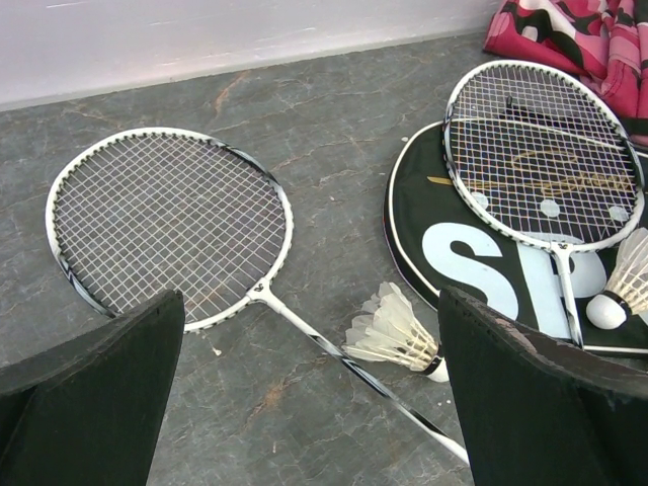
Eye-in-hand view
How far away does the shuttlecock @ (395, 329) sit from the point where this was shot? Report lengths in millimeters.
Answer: 311 millimeters
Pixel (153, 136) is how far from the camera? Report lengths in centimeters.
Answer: 45.2 centimeters
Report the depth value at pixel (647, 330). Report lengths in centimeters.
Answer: 35.7 centimeters
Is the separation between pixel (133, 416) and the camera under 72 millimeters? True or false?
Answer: false
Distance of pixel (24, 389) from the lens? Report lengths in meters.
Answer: 0.068 meters
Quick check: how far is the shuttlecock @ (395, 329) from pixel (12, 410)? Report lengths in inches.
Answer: 10.6 inches
